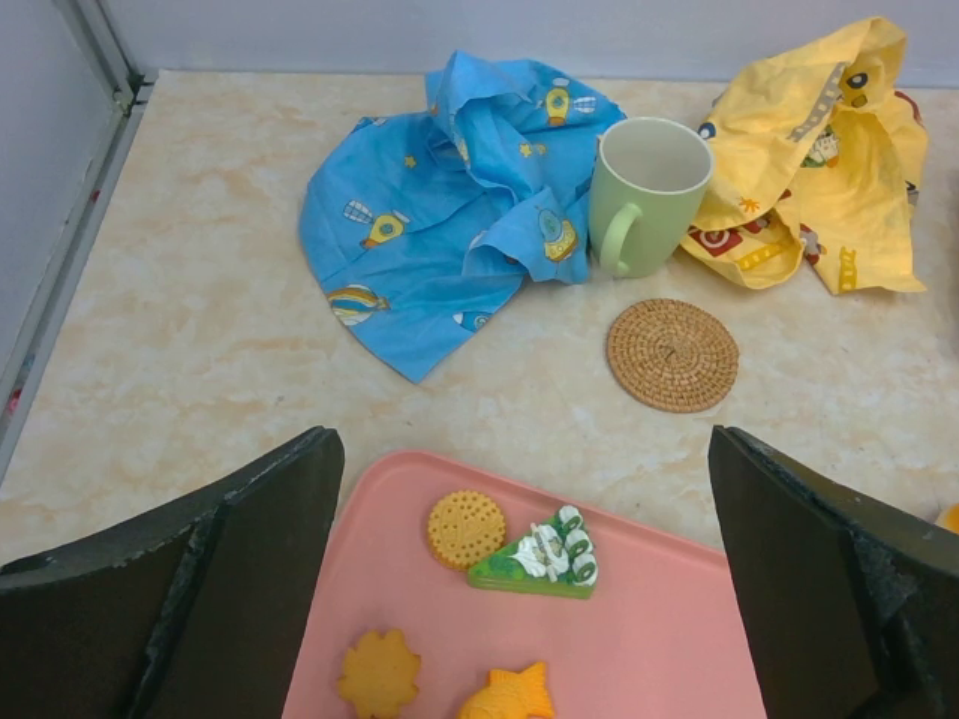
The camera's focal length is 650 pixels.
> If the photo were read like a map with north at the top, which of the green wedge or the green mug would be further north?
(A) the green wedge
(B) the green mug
(B)
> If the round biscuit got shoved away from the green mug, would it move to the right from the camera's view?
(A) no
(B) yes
(A)
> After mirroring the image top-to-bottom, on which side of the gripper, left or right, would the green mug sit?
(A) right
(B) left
(A)
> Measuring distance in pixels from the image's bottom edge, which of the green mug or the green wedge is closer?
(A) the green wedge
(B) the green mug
(A)
